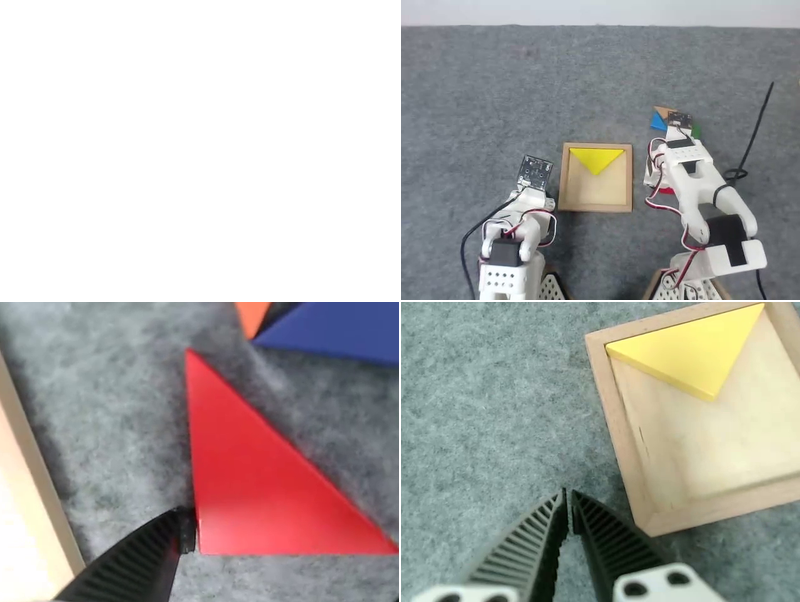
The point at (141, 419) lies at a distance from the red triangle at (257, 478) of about 42mm.
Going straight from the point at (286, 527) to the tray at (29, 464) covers 87mm.
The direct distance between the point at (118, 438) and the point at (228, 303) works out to 53mm.
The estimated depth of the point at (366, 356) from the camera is 83mm.
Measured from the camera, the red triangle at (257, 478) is 103mm away.
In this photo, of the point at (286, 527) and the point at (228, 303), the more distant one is the point at (286, 527).
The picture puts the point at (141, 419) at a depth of 103mm.
